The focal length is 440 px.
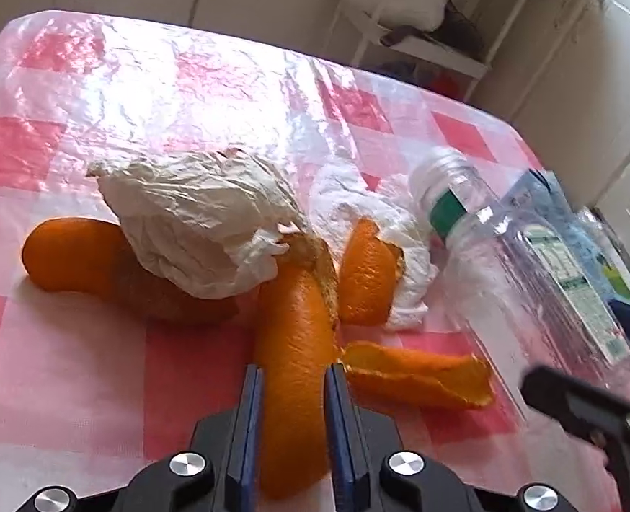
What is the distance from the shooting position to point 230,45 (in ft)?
1.086

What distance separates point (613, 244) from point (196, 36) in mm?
798

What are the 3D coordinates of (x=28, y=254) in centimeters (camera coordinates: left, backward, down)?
(10.5, -13.9, -0.1)

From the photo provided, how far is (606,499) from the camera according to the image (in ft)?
0.572

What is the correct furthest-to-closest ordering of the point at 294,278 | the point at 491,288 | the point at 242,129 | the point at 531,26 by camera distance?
the point at 531,26 > the point at 242,129 > the point at 491,288 > the point at 294,278

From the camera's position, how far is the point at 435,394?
163mm

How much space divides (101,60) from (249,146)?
127mm

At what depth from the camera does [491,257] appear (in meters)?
0.199

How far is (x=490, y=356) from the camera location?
0.201 m

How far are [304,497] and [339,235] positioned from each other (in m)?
0.130

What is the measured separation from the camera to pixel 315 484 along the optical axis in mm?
138

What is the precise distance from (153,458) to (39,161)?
0.489 feet

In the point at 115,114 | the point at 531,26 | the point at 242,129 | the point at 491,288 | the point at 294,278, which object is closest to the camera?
the point at 294,278

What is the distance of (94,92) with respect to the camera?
230 millimetres

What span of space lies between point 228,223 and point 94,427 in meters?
0.079

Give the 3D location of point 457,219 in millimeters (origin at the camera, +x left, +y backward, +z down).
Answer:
(-74, -222, -19)

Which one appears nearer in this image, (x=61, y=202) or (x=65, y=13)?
(x=61, y=202)

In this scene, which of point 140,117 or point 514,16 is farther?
point 514,16

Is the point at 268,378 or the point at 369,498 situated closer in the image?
the point at 369,498

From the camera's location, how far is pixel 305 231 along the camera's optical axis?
159 mm

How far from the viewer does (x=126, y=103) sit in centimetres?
23.5

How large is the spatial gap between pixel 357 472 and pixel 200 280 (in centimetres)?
8.3

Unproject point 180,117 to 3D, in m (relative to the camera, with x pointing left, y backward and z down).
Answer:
(0.078, -0.243, -0.081)
